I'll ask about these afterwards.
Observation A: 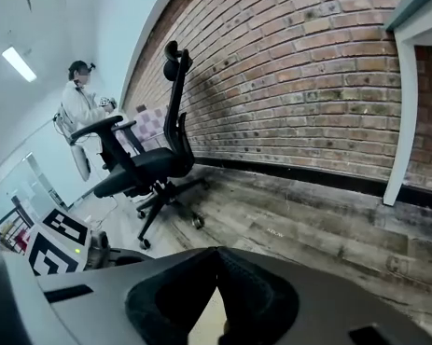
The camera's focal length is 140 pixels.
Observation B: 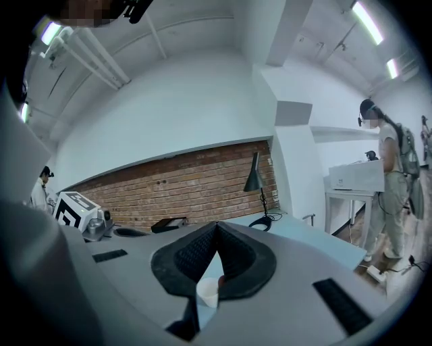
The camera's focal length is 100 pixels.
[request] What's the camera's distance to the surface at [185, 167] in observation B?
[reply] 3.1 ft
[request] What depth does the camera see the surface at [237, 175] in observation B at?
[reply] 3.1 ft
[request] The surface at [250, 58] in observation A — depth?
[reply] 2.0 ft
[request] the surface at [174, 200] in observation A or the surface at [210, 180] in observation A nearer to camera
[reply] the surface at [174, 200] in observation A
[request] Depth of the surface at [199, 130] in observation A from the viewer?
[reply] 4.3 ft
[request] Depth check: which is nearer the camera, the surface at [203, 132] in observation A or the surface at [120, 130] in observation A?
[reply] the surface at [120, 130] in observation A
